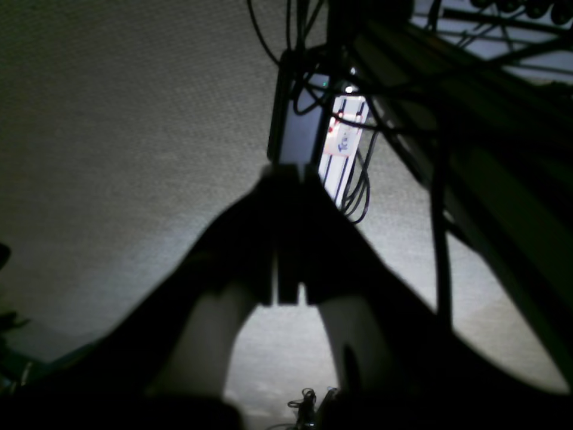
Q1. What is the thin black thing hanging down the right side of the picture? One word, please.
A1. Cable

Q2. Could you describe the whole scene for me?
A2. A dark gripper reaches up from the bottom of the view over a plain greyish-beige surface. Near the top there is a dark boxy object beside a pale striped strip with a small label, with black cords tangled around them. A large dark beam-like structure runs diagonally down the right side.

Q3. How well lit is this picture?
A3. It is quite dim, with dark corners and much of the gripper lost in shadow.

Q4. Between the point at x=163, y=80 and the point seen at x=346, y=143, what's the distance? Use cm. Reply in plain English.
A4. Looks like 33 cm.

Q5. Measure how much further back the pale woven floor seen at x=98, y=166 is relative to the point seen at x=346, y=143. Use cm. Reply in plain English.
A5. Approximately 9 cm.

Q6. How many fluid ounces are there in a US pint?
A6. There are 16 US fluid ounces in a US pint.

